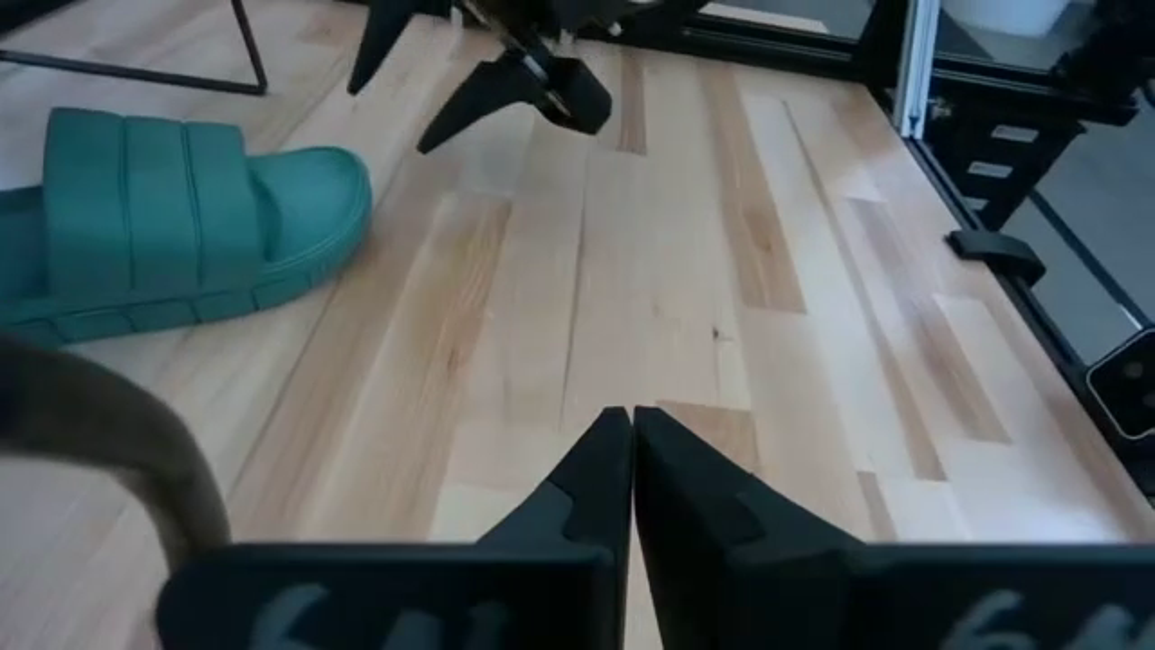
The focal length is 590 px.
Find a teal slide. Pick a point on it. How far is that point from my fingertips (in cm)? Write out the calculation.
Where the fingertips would meet: pixel (635, 434), depth ≈ 11.0 cm
Teal slide: pixel (172, 215), depth ≈ 24.2 cm
Forward = object depth − fingertip depth = 24.2 − 11.0 = 13.2 cm
Right of the fingertips ≈ -18.1 cm
Down from the fingertips ≈ -6.8 cm
Total distance = √(forward² + right² + down²) = √(13.2² + (-18.1)² + (-6.8)²) = 23.4 cm
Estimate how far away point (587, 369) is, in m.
0.282
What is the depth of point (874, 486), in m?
0.256
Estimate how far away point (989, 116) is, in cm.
58.1
